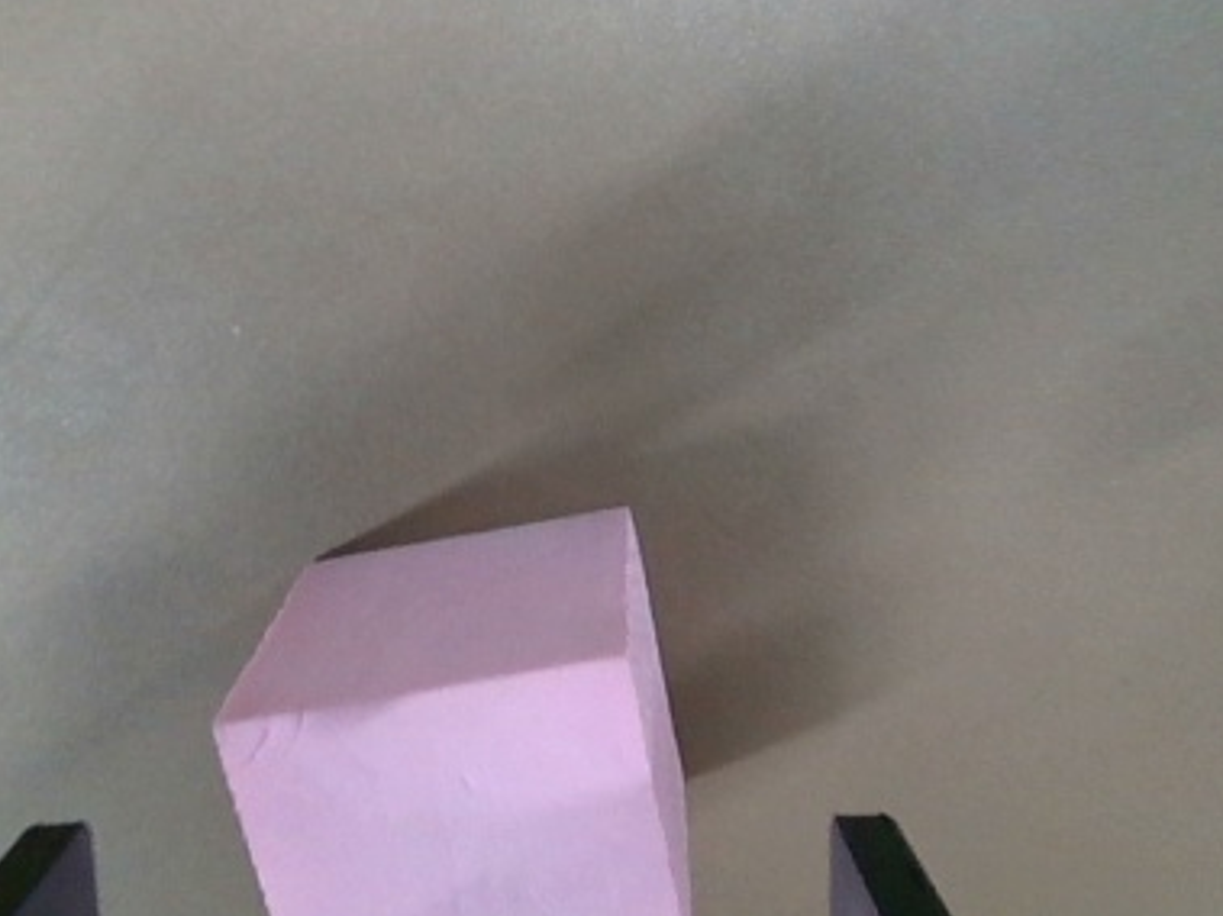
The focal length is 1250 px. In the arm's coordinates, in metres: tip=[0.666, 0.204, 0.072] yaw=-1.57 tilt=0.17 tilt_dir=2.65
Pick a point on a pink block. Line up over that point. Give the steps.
Pink block: pixel (463, 782)
Spot straight below the gripper: (477, 792)
Offset right in the image ≈ -0.002 m
Offset up in the image ≈ 0.002 m
Image right, in the arm's axes = (cos(yaw), sin(yaw)) = (cos(-1.57), sin(-1.57)) = (0.001, -1.000)
Image up, in the arm's axes = (-sin(yaw), cos(yaw)) = (1.000, 0.001)
Move = offset right * image right + offset up * image up = -0.002 * (0.001, -1.000) + 0.002 * (1.000, 0.001) = (0.002, 0.002) m
New position = tip + move = (0.666, 0.204) + (0.002, 0.002) = (0.668, 0.206) m
Distance to move = sqrt(0.002^2 + 0.002^2) = 0.003 m
Lined up before moving (within 0.02 m)? 0.003 < 0.02, so yes
